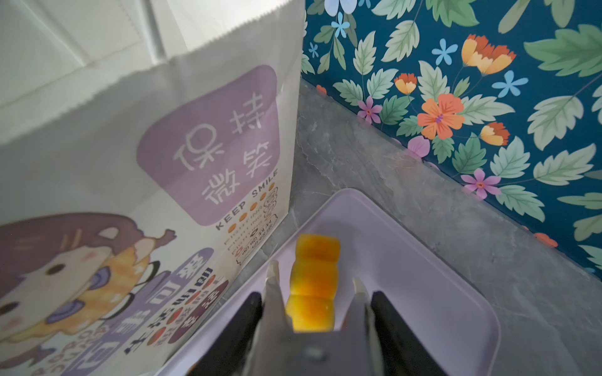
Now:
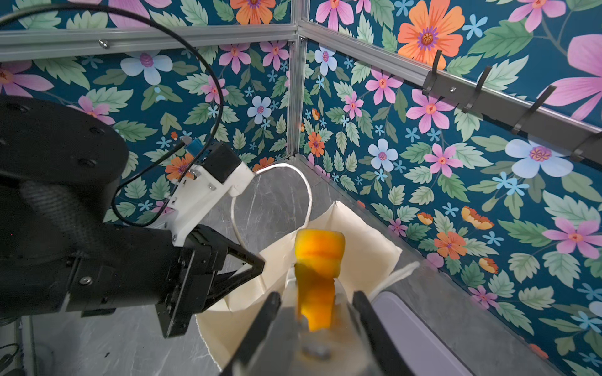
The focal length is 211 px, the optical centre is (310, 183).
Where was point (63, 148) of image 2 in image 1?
moved
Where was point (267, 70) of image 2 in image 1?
out of view
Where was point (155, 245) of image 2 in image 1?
moved
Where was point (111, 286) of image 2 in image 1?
moved
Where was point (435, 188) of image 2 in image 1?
[422, 16]
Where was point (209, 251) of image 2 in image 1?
moved
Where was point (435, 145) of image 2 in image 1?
out of view
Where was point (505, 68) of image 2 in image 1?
out of view
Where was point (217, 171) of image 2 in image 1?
moved
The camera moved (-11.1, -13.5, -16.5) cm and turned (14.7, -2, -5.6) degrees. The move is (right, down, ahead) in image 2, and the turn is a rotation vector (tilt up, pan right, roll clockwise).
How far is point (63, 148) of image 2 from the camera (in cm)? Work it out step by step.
Match in image 1: it moved, so can't triangulate
Depth by eye ≈ 10.5 cm
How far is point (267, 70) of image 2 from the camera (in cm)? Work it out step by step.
Match in image 1: out of view, so can't triangulate
Depth by eye ≈ 60.6 cm
